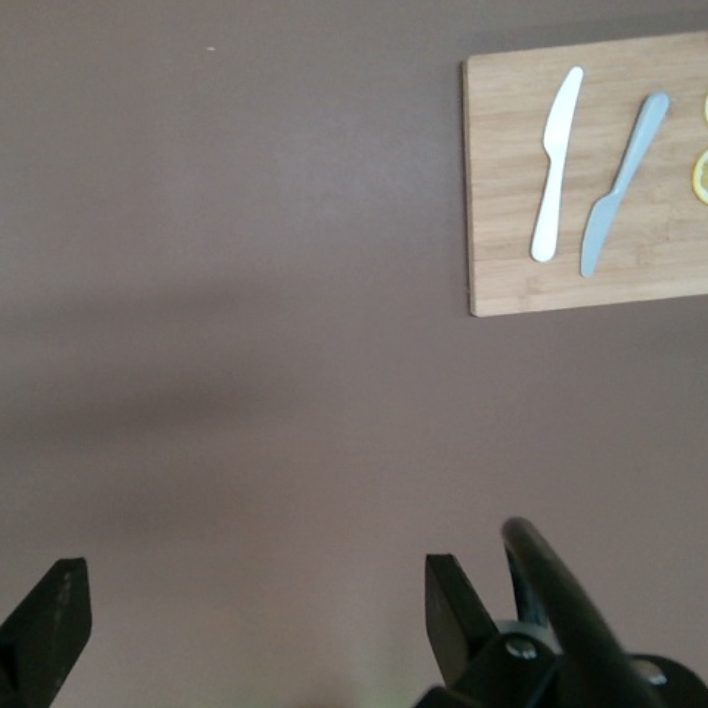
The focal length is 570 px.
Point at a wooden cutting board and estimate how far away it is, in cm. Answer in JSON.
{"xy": [671, 247], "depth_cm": 54.7}
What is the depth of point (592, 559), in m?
0.63
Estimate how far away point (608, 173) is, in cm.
52.9
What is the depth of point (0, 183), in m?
0.54
